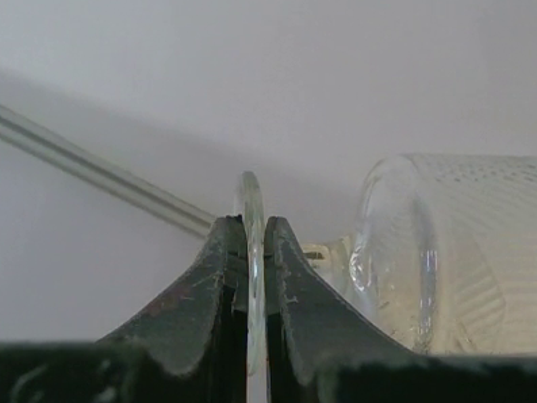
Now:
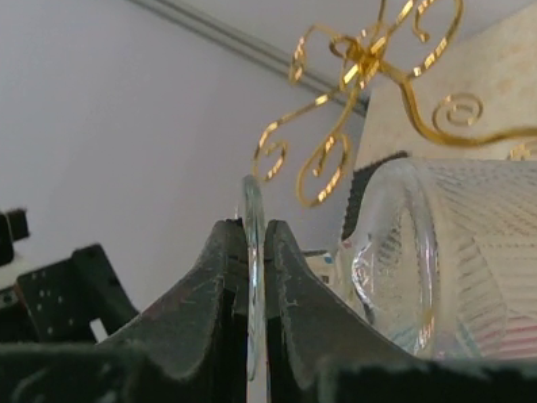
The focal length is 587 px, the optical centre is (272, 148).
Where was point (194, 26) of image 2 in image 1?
[140, 201]
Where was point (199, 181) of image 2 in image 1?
out of view
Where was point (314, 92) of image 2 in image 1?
hidden
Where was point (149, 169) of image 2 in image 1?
hidden
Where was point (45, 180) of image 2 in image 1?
out of view
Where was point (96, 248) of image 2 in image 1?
out of view
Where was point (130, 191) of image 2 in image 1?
out of view
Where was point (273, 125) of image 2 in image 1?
hidden
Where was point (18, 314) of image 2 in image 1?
out of view
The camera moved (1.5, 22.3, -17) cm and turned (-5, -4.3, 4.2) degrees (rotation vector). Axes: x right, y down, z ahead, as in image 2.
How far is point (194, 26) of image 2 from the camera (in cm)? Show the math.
Same point in image 1: (140, 201)
Lens distortion: small
With the camera's turn undone = (140, 201) rotated by (5, 4.3, -4.2) degrees = (188, 157)
Shift in y = 157 − 26 = 131 px
Pixels from centre = 157 − 148 = 9 px
Depth = (focal length × move down − pixels from centre × move ahead) / shift = (587 × 22.3 − 9 × (-17)) / 131 = (13090.1 − (-153)) / 131 = 13243.1 / 131 = 101.1 cm
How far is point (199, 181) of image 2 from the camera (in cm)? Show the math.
Same point in image 1: out of view, so can't triangulate
Estimated depth ≈ 96.2 cm
